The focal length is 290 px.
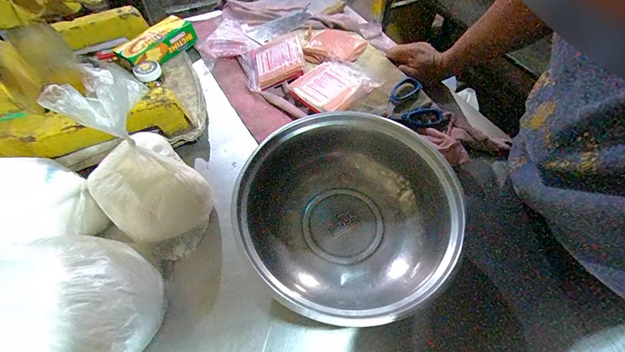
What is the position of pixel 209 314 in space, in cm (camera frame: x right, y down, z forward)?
(-12.8, 17.2, 36.4)

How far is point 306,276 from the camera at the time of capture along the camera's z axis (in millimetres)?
378

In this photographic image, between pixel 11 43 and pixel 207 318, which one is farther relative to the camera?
pixel 11 43

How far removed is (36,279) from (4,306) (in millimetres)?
26

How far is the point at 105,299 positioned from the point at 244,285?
0.503 feet

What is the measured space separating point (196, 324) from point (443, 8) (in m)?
1.890

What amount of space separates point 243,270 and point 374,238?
18.7 cm

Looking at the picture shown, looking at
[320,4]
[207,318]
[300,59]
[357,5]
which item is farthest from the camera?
[357,5]

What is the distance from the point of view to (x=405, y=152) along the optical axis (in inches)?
17.90

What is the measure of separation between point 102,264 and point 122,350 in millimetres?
82

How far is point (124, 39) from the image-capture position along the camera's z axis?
0.637 m

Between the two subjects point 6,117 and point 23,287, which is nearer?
point 23,287

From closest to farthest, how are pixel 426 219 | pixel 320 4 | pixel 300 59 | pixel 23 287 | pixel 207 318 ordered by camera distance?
pixel 23 287, pixel 207 318, pixel 426 219, pixel 300 59, pixel 320 4

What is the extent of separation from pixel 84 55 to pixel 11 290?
1.838 ft

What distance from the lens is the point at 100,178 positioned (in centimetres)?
38.2

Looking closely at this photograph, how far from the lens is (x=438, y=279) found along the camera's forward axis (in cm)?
30.9

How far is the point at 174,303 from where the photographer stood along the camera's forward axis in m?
0.373

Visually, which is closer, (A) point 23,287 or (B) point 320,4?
(A) point 23,287

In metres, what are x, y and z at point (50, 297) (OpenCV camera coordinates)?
(-0.220, 0.102, 0.246)

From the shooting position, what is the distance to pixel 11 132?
42.5 centimetres

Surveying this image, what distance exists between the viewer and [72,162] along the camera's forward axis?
45.7 centimetres

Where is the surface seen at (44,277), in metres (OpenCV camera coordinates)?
(-0.230, 0.087, 0.251)

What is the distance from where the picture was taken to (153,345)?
1.133 feet
